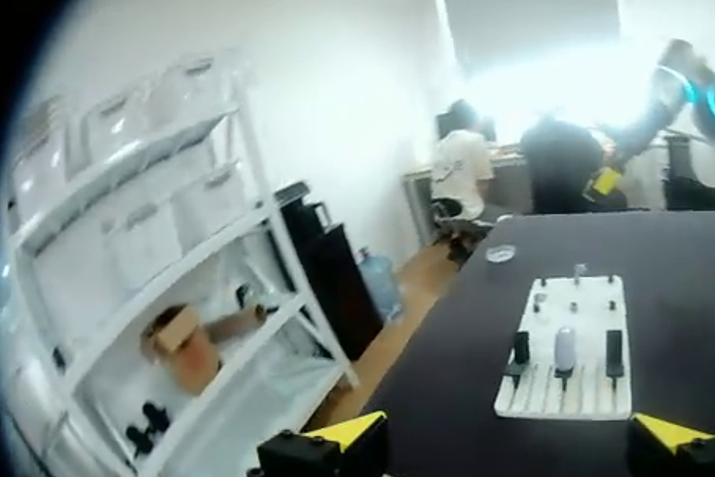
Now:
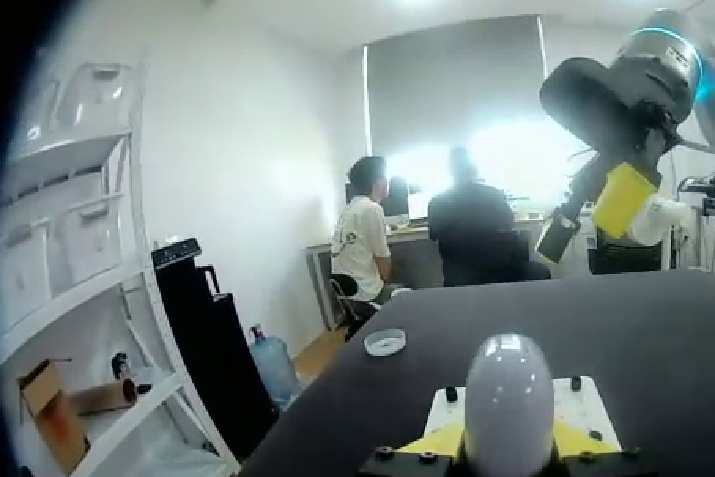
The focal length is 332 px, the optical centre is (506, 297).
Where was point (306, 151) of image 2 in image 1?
[395, 89]
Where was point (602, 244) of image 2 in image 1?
[674, 177]
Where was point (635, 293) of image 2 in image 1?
[672, 228]
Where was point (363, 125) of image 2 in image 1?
[445, 59]
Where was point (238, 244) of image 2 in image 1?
[339, 177]
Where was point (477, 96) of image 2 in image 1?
[556, 31]
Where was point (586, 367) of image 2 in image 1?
[623, 273]
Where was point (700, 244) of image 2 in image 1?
out of view
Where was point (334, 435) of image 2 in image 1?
[477, 304]
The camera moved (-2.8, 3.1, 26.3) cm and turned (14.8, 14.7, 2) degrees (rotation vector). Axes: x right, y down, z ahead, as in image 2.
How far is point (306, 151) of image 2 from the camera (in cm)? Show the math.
Same point in image 1: (395, 89)
Lens distortion: too large to triangulate
Depth ≈ 205.3 cm
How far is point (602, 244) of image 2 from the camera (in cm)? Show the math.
Same point in image 1: (674, 177)
Lens distortion: too large to triangulate
Depth ≈ 168.9 cm
